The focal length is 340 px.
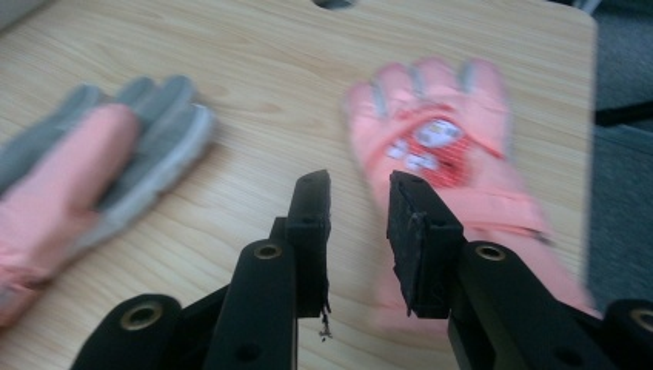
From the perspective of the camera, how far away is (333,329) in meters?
0.180

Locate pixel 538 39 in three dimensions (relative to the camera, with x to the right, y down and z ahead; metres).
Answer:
(0.200, -0.137, 0.311)

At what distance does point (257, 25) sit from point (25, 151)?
0.702ft

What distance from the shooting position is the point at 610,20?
1.341 meters

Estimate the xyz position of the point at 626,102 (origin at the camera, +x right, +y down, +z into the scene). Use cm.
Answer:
(100.6, -27.8, 110.9)

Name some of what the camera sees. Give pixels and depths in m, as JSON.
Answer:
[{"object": "pink glove", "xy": [444, 147], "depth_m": 0.185}, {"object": "pink-and-grey glove", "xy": [91, 162], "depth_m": 0.177}]

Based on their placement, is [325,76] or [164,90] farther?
[325,76]

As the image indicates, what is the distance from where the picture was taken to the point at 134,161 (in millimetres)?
203

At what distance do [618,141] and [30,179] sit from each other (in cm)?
135.8

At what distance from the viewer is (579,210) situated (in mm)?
219

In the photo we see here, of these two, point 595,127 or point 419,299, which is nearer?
point 419,299

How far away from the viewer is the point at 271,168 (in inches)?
9.18

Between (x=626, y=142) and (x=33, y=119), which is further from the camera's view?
(x=626, y=142)

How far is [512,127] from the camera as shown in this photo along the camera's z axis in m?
0.255

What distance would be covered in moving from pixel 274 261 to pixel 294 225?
11mm

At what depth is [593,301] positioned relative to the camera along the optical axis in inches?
30.62

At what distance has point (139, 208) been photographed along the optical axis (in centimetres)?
20.1

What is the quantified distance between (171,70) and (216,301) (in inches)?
10.74
